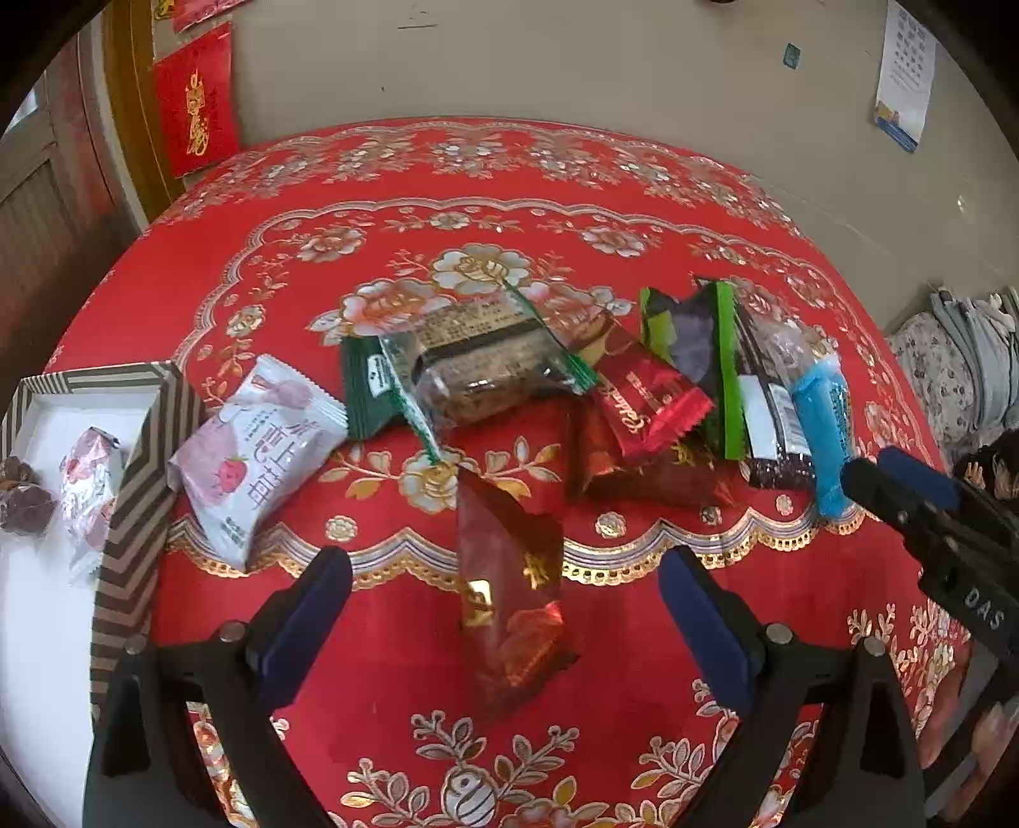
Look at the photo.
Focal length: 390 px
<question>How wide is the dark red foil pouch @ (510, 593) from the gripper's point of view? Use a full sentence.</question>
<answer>A gripper closing on the dark red foil pouch @ (510, 593) needs an opening of about 0.028 metres.</answer>
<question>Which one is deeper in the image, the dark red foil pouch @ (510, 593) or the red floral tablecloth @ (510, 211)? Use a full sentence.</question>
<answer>Of the red floral tablecloth @ (510, 211) and the dark red foil pouch @ (510, 593), the one with the larger depth is the red floral tablecloth.</answer>
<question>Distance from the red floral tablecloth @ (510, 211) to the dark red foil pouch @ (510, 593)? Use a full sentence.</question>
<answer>The Euclidean distance from the dark red foil pouch @ (510, 593) to the red floral tablecloth @ (510, 211) measures 0.270 metres.</answer>
